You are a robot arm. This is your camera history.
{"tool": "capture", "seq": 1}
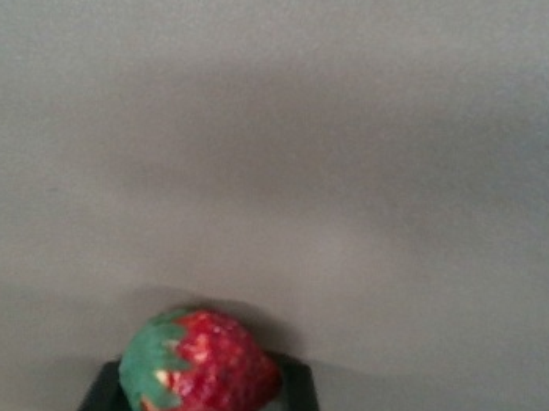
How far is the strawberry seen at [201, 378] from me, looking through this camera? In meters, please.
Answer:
approx. 0.135m
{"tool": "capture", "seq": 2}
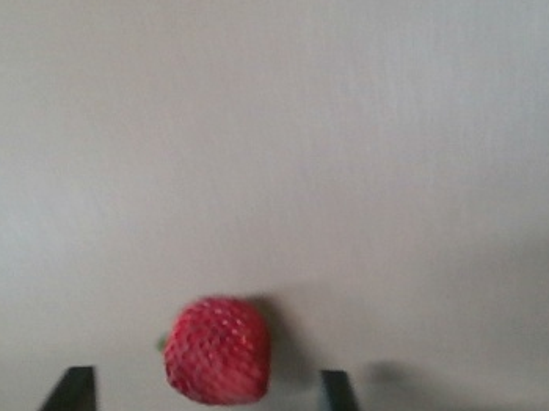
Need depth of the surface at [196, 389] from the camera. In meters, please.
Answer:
approx. 0.168m
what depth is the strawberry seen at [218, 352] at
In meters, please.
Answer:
approx. 0.165m
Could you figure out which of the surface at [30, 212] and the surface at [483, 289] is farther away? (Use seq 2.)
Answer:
the surface at [30, 212]
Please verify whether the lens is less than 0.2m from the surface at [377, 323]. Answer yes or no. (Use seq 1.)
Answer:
yes
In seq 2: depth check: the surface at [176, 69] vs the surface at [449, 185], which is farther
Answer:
the surface at [176, 69]
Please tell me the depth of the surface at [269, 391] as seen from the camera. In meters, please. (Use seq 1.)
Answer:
approx. 0.149m
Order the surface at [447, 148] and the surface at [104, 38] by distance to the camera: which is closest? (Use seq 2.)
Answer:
the surface at [447, 148]
